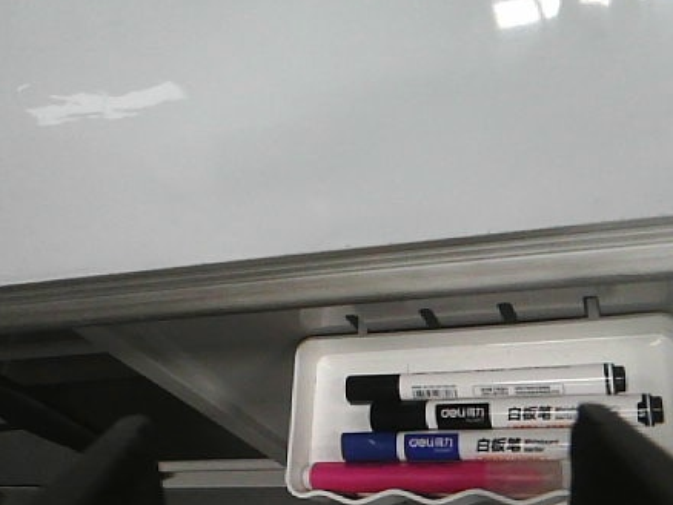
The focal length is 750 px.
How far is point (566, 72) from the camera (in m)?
0.220
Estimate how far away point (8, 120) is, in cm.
27.9
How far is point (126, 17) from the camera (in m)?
0.251
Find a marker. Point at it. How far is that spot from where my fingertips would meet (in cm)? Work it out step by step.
Where the fingertips would meet: at (365, 465), depth ~ 11.7 cm
Marker: at (603, 378), depth ~ 37.2 cm
Ahead = object depth - fingertip depth = 37.2 - 11.7 = 25.5 cm
Right of the fingertips ~ 11.9 cm
Down from the fingertips ~ 2.6 cm
Total distance = sqrt(ahead**2 + right**2 + down**2) = sqrt(25.5**2 + 11.9**2 + 2.6**2) = 28.3 cm
